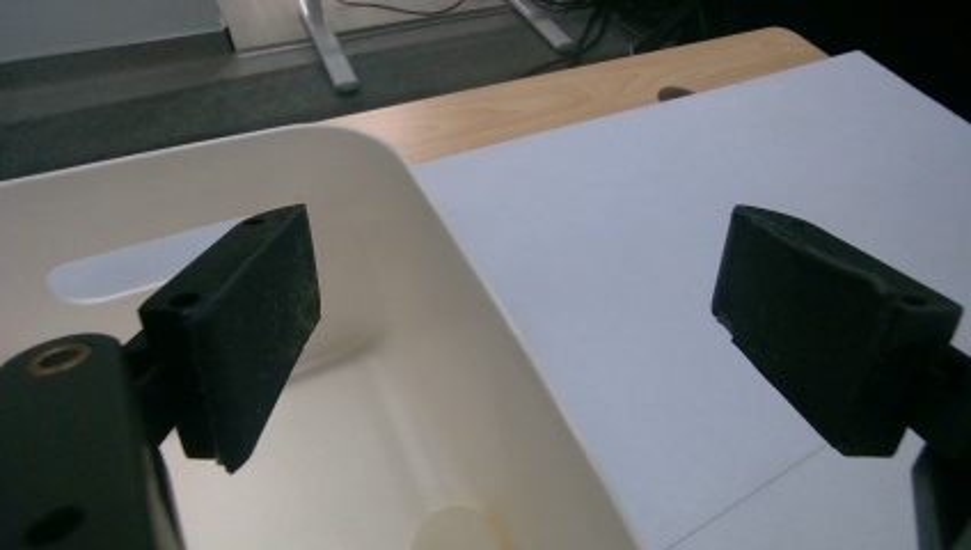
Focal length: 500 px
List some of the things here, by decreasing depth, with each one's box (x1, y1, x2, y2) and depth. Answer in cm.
gray metal table leg: [506, 0, 575, 53], 177.4 cm
gray metal table leg: [300, 0, 360, 94], 159.3 cm
white paper sheet: [417, 53, 971, 550], 36.1 cm
white plastic bin: [0, 126, 634, 550], 26.8 cm

